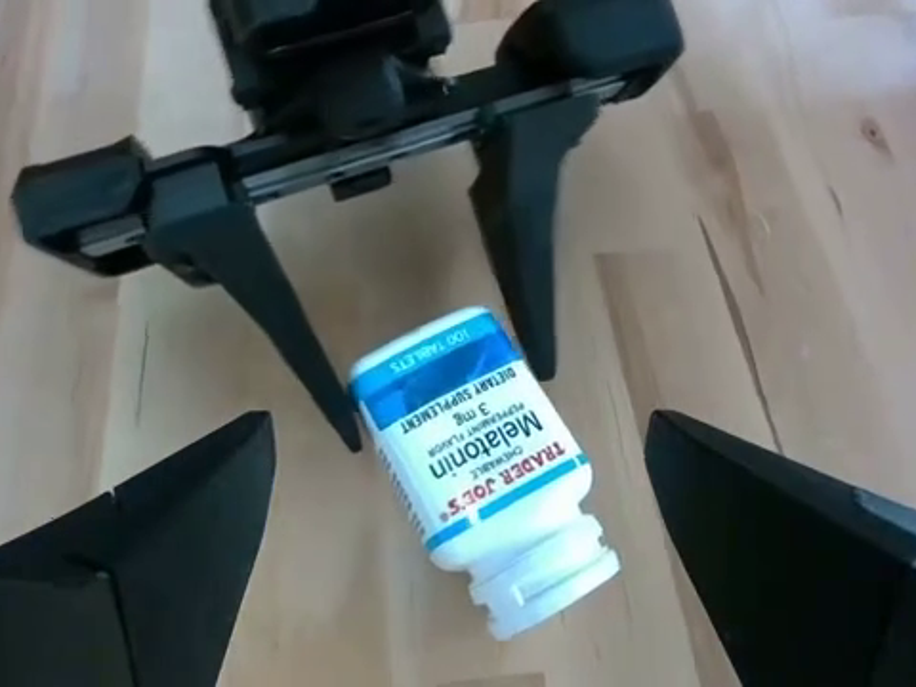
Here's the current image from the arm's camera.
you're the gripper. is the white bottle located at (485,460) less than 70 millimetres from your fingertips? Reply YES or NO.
YES.
